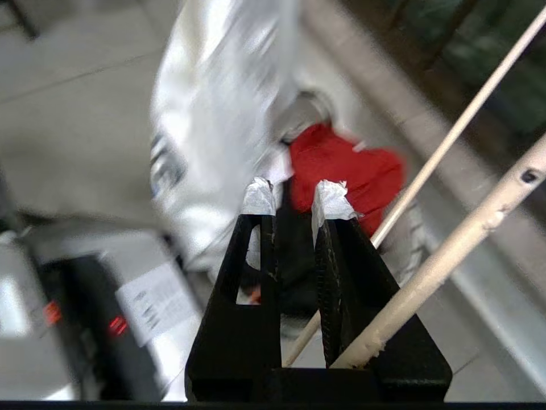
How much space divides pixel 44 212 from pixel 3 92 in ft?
1.322

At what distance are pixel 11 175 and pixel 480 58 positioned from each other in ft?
3.626

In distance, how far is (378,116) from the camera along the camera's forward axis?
853 millimetres

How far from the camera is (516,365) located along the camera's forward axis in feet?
2.727

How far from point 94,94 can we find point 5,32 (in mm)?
367

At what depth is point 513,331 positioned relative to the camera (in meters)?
0.811

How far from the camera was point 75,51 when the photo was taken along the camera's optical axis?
3.627ft

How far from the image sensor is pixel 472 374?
34.00 inches

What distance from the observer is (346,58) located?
0.860 meters

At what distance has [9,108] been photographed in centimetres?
98.9

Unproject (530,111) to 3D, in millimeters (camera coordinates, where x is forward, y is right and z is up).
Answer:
(695, 477, 174)

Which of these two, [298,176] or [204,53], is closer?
[204,53]

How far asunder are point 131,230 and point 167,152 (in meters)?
0.352

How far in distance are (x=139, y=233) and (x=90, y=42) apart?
2.648ft

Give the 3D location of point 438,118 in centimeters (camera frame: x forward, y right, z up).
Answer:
(81.0, 35.9, 18.8)

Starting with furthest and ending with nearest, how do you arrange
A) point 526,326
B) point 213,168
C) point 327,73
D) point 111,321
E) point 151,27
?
1. point 151,27
2. point 327,73
3. point 526,326
4. point 111,321
5. point 213,168

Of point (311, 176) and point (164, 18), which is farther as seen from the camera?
point (164, 18)

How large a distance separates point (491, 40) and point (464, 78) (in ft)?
0.304

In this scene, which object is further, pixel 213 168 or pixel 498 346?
pixel 498 346

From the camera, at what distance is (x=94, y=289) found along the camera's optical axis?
60.3 cm

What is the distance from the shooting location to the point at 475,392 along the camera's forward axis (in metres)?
0.847

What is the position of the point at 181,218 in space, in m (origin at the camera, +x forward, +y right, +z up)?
(0.392, -0.098, -0.014)

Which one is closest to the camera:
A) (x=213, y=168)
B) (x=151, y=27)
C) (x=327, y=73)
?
(x=213, y=168)
